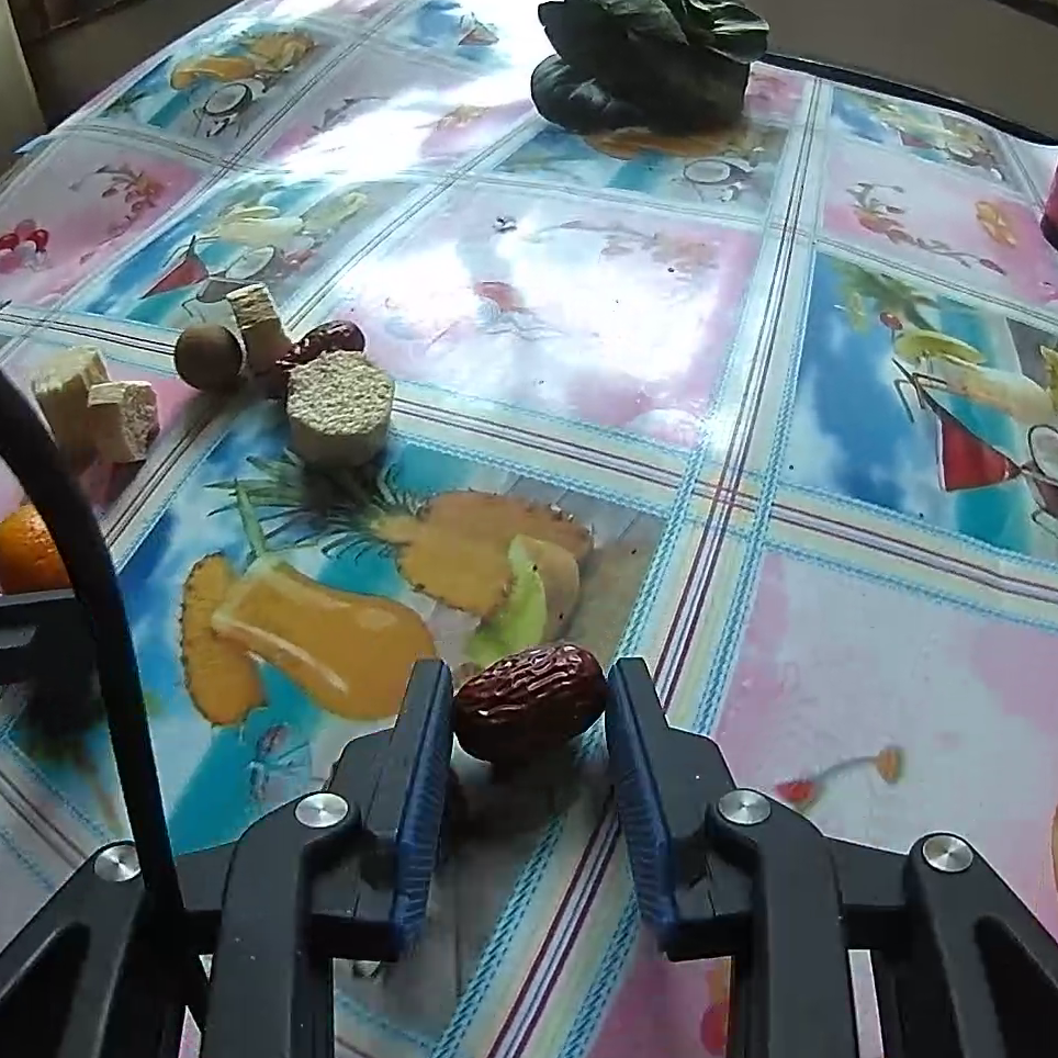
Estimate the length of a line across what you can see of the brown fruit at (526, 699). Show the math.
True span ≈ 1.8 cm
Endpoints: (508, 657), (548, 749)
Span in the image = √((548 - 508)² + (749 - 657)²) = 100 px
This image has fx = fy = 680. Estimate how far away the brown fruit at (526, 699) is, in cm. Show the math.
Depth = focal length · true span / span in the image = 680 · 1.8 / 100 = 12.2 cm
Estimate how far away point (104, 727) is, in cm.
13.4
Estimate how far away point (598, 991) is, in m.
0.097
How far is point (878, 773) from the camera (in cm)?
11.6
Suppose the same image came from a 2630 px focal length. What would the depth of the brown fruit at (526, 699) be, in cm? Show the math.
Depth = focal length · true span / span in the image = 2630 · 1.8 / 100 = 47.3 cm
